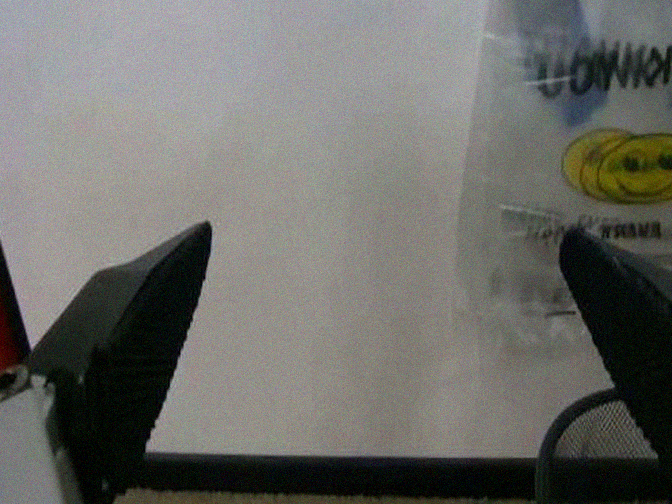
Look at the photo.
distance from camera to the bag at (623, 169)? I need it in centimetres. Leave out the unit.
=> 48.3
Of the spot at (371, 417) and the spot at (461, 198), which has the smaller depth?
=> spot at (461, 198)
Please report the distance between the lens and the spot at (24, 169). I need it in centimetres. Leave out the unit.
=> 55.5
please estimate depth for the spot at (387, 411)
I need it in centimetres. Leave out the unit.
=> 60.8
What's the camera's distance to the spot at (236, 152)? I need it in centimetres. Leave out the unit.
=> 52.2
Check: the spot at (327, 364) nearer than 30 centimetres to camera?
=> No.
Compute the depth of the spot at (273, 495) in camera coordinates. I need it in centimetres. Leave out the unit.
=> 65.8
